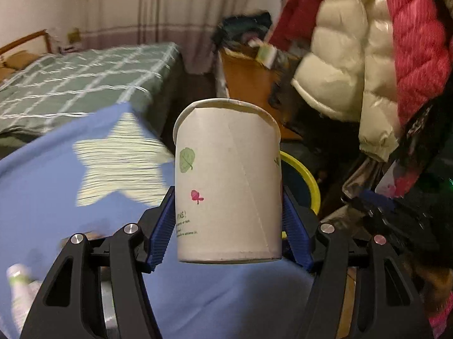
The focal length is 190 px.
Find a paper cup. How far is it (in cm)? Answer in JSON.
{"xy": [228, 199], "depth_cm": 8.5}
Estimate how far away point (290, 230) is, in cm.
9.1
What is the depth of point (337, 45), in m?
0.387
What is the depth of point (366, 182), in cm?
39.0
